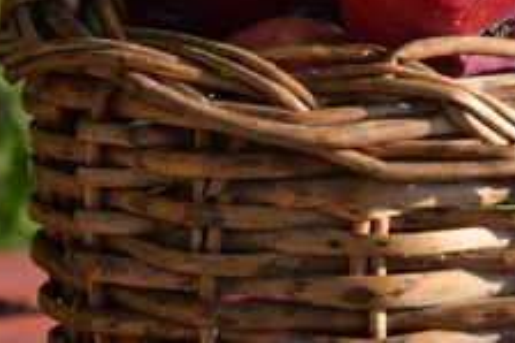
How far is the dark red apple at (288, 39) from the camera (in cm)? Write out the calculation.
Edge pixels: (228, 42), (344, 31)
Actual size ≈ 3.4 cm
Size in the image = √((344 - 228)² + (42 - 31)²) = 117 px
Focal length ≈ 5990 px
Depth = focal length · actual size / size in the image = 5990 · 3.4 / 117 = 174.1 cm
